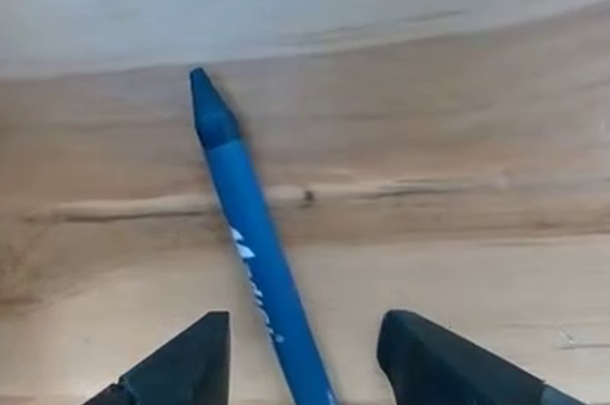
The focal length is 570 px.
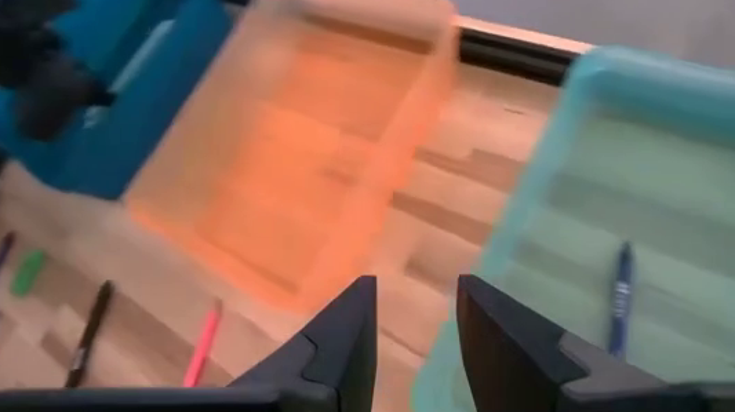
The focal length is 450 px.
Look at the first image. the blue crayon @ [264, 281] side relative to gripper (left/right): Left.
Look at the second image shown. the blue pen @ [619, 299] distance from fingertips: 0.23 metres.
